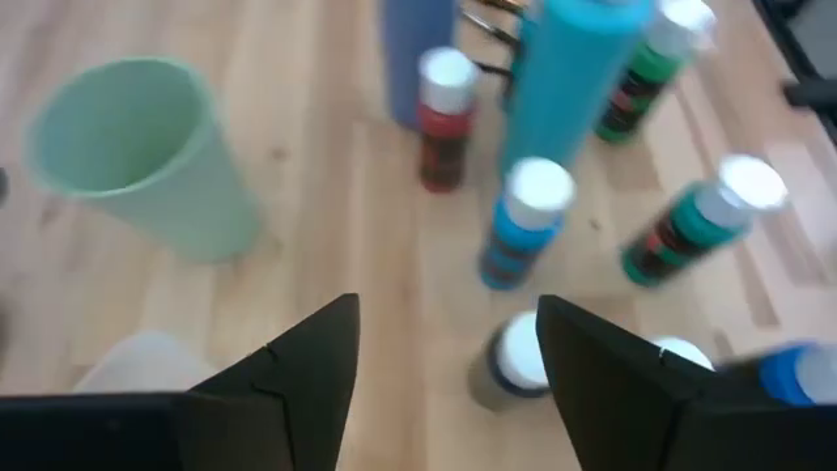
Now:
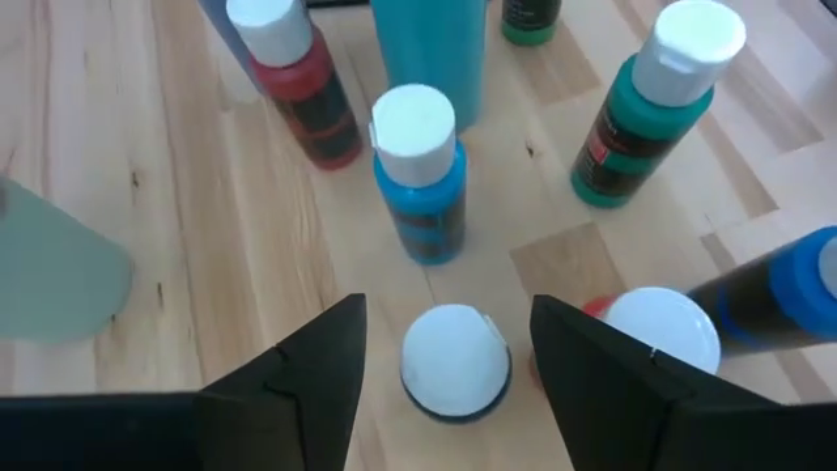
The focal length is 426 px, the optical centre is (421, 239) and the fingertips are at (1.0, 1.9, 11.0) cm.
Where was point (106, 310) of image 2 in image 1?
[233, 247]
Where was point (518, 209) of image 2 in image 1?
[573, 266]
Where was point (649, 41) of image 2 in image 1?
[714, 178]
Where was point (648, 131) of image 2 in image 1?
[696, 239]
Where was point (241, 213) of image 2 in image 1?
[355, 205]
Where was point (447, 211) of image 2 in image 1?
[536, 252]
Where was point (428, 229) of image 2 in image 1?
[517, 261]
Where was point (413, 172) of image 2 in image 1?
[528, 217]
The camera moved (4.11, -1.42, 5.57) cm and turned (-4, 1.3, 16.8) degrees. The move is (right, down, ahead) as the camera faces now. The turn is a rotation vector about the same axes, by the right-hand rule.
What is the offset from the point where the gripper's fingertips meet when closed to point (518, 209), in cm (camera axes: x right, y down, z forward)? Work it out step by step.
Same point in image 1: (573, 266)
Lens distortion: small
Corrected for the turn = (573, 266) rotated by (4, -1.3, -16.8) degrees = (560, 193)
Disparity in x = 560 - 518 = 42 px
Pixels from centre = 560 - 421 = 139 px
Depth = (focal length * move right - pixels from centre * move ahead) / disparity = (426 * 4.11 - 139 * 5.57) / 42 = (1750.86 - 774.23) / 42 = 976.63 / 42 = 23.3 cm
Right of the camera = (x - centre x) * depth / focal length = (518 - 421) * 23.3 / 426 = 5.3 cm
Down from the camera = (y - centre y) * depth / focal length = (209 - 239) * 23.3 / 426 = -1.6 cm
Offset = (right, down, depth) - fingertips = (5.3, -1.6, 23.3) - (1.0, 1.9, 11.0) = (4.3, -3.5, 12.3) cm
Between the fingers? no
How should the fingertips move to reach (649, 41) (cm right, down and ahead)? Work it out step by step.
Same point in image 1: (714, 178)
Lens distortion: small
Corrected for the turn = (714, 178) rotated by (4, -1.3, -16.8) degrees = (671, 67)
Disparity in y = 67 - 41 = 26 px
Pixels from centre = 67 - 239 = -172 px
Depth = (focal length * move down - pixels from centre * move ahead) / disparity = (426 * (-1.42) - (-172) * 5.57) / 26 = (-604.92 - (-958.04)) / 26 = 353.12 / 26 = 13.6 cm
Right of the camera = (x - centre x) * depth / focal length = (649 - 421) * 13.6 / 426 = 7.3 cm
Down from the camera = (y - centre y) * depth / focal length = (41 - 239) * 13.6 / 426 = -6.3 cm
Offset = (right, down, depth) - fingertips = (7.3, -6.3, 13.6) - (1.0, 1.9, 11.0) = (6.3, -8.2, 2.6) cm
Between the fingers? no
